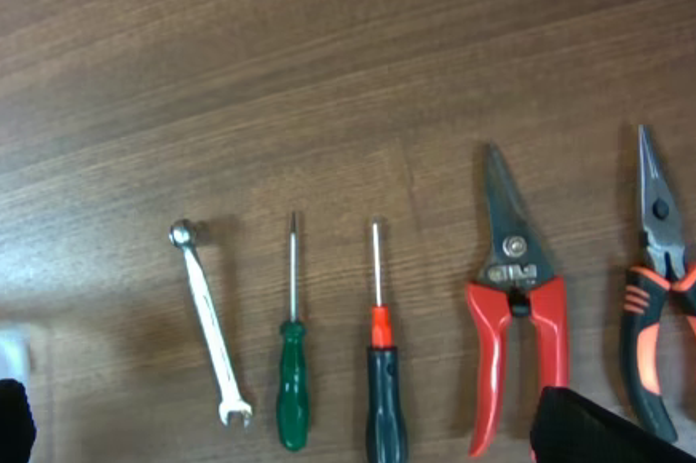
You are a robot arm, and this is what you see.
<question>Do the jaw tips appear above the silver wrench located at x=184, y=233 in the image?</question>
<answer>No</answer>
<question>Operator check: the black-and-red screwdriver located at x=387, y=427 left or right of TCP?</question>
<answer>Right</answer>
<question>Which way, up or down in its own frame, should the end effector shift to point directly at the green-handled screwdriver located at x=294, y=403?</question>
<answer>Down</answer>
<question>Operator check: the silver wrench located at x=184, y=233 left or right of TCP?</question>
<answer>Left</answer>
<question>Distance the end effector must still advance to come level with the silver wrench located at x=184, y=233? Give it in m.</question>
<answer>0.19 m</answer>
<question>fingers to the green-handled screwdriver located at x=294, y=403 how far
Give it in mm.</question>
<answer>212 mm</answer>
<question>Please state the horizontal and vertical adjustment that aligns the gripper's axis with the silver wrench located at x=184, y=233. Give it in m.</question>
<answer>Left: 0.06 m / down: 0.06 m</answer>
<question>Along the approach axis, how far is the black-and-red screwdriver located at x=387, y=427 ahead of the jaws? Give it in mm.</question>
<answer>140 mm</answer>
